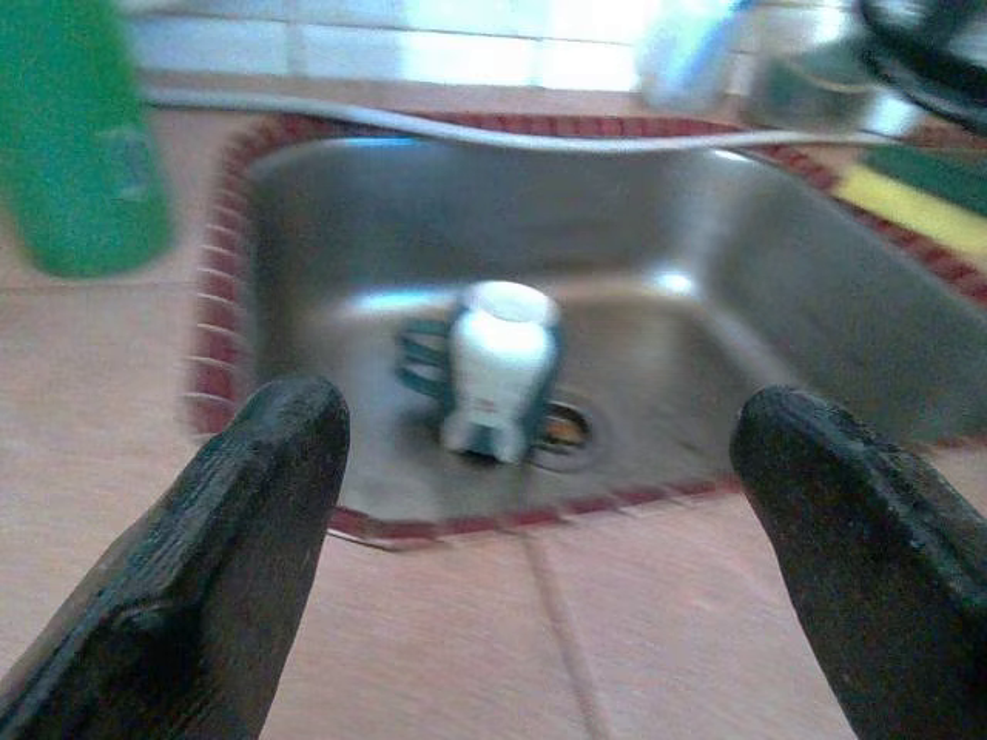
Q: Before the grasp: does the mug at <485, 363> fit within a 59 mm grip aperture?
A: no
